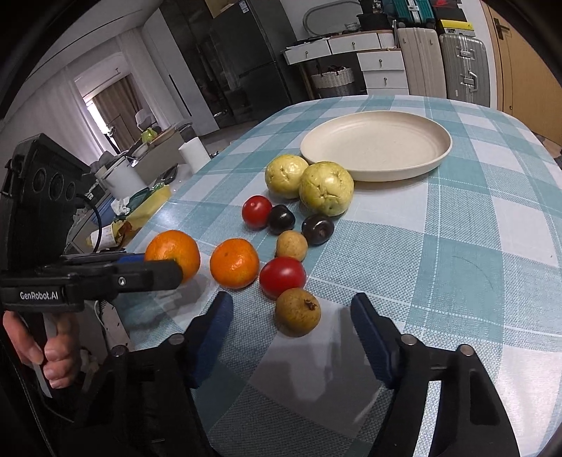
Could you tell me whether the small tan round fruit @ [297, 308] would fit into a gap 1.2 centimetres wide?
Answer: no
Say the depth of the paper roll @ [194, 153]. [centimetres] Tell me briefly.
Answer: The depth of the paper roll @ [194, 153] is 59.7 centimetres.
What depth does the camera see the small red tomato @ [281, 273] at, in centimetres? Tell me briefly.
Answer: The small red tomato @ [281, 273] appears at a camera distance of 14.7 centimetres.
